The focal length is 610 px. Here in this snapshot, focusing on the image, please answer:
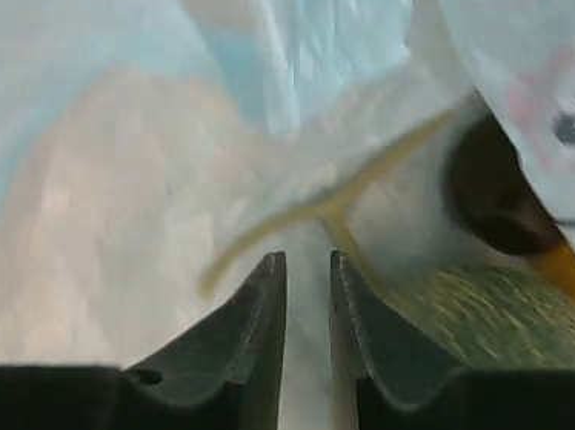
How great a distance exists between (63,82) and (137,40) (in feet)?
0.111

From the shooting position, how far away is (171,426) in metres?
0.045

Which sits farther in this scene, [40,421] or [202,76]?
[202,76]

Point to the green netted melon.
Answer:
(497, 318)

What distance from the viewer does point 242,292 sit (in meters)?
0.116

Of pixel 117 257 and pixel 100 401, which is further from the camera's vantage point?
pixel 117 257

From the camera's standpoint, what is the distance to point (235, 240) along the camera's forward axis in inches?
10.14

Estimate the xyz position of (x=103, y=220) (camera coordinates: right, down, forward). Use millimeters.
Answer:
(-75, 2, 251)

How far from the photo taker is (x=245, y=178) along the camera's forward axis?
0.256m

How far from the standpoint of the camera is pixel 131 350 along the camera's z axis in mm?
252

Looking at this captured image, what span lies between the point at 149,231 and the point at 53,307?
0.050m

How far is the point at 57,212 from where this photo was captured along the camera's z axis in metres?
0.250

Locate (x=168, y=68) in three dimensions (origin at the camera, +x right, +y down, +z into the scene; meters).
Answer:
(-0.049, -0.061, 0.251)

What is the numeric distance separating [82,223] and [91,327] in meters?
0.043

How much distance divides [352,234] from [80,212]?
0.381 ft

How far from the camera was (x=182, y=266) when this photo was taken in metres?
0.255

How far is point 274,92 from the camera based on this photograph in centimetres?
24.7
